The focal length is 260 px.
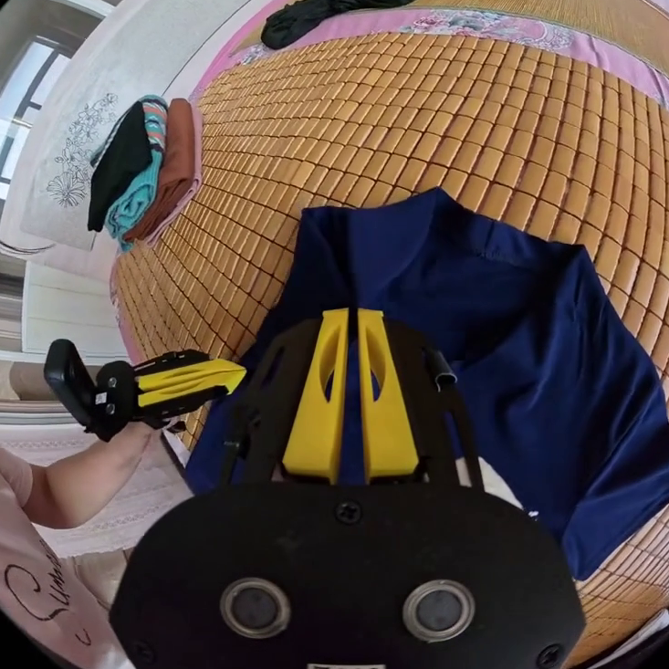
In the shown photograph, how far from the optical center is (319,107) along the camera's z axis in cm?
31.5

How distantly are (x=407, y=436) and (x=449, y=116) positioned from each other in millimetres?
346

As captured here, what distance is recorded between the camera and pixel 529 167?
17.8cm

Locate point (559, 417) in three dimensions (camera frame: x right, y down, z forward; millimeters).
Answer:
(195, 78, 166)

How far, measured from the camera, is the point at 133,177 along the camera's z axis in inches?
13.80

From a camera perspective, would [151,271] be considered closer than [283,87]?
No

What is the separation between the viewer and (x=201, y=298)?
0.415m

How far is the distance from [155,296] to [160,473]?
4.947ft

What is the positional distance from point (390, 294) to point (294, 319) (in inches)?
4.48

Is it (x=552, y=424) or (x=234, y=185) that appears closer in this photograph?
(x=552, y=424)

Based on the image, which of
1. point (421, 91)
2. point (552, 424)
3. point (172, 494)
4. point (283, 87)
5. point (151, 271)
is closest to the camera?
point (552, 424)

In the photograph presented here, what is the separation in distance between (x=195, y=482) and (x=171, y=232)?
0.548 metres

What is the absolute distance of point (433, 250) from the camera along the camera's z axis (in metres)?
0.226

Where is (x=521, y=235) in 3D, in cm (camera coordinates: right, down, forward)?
(16.9, -8.6, 18.2)

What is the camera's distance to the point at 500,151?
19.3cm

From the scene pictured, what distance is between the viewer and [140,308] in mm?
585

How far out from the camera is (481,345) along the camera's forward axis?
0.204 metres

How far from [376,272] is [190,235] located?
432mm

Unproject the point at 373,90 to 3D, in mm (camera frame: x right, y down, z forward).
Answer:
(55, -359, 270)

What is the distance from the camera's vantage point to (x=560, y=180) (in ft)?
0.531

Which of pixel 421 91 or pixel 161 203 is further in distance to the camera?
pixel 161 203

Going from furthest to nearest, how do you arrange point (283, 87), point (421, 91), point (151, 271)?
point (151, 271) → point (283, 87) → point (421, 91)

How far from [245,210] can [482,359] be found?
1.290ft
